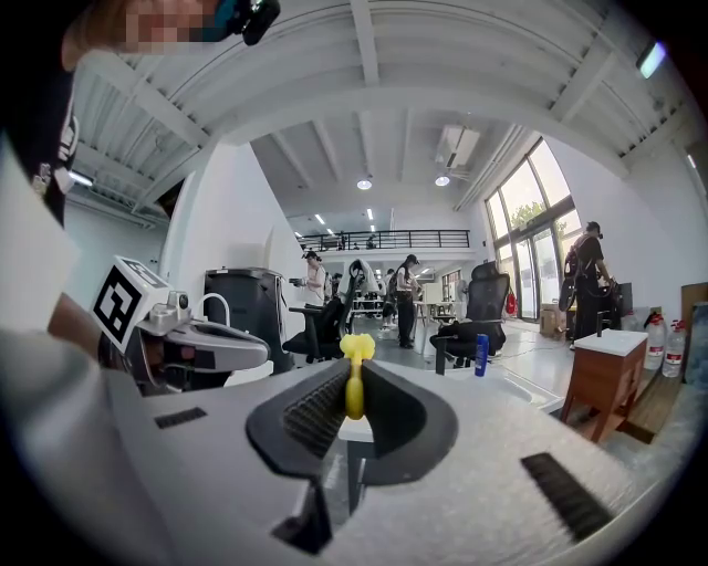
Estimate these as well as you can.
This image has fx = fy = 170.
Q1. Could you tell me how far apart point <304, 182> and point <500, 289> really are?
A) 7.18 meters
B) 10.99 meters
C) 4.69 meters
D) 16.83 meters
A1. A

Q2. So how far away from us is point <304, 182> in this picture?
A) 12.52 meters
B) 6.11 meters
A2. B

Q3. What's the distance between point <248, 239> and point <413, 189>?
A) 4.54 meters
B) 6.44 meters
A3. B

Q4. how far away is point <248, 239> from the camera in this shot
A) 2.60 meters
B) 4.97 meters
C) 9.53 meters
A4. A

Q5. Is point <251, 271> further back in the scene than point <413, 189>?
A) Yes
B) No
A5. B

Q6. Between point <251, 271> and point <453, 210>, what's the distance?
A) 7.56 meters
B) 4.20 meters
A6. A

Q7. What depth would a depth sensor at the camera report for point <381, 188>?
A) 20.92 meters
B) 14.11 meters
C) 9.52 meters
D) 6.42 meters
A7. D

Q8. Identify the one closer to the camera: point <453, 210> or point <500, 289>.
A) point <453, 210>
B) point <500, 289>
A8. B

